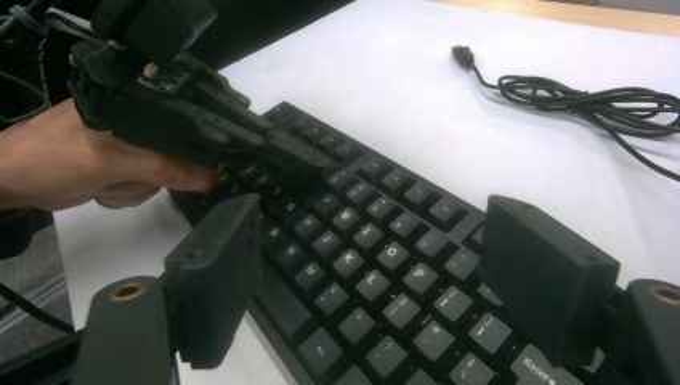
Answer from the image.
<question>Along the viewing direction, how far away is the spot at (x=576, y=129)?</question>
<answer>The camera is 0.249 metres from the spot at (x=576, y=129).</answer>
<question>Relative to the spot at (x=193, y=60), how far back does the spot at (x=60, y=217) sit?</question>
<answer>by 0.081 metres</answer>
<question>How much farther from the camera is the spot at (x=412, y=113) than the spot at (x=145, y=108)?</question>
<answer>By about 0.127 metres.</answer>
<question>What's the distance from my viewpoint to the spot at (x=358, y=246)?</question>
<answer>Estimated at 0.191 metres.</answer>
<question>If you measured straight from the spot at (x=412, y=113) to the spot at (x=60, y=217) with a ruler, what would you get?</question>
<answer>0.317 metres</answer>
<question>Checking: how far is the spot at (x=93, y=145) from my camera right now?</question>
<answer>I'd say 0.194 metres.</answer>
<question>Any idea how far the spot at (x=93, y=145) is from the spot at (x=358, y=246)?</question>
<answer>0.158 metres</answer>
